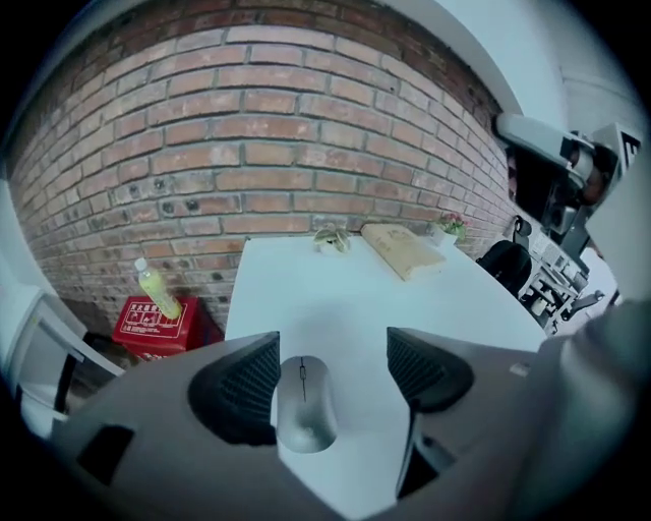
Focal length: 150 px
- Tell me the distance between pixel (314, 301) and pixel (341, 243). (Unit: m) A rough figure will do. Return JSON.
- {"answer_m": 0.14}
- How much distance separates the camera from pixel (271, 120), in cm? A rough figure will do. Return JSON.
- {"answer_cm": 25}
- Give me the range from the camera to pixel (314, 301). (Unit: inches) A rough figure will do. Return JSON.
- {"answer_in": 10}
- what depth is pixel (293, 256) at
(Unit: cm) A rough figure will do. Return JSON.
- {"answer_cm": 36}
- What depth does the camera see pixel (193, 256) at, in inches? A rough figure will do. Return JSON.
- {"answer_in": 15}
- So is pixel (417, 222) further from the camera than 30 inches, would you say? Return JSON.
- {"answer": false}
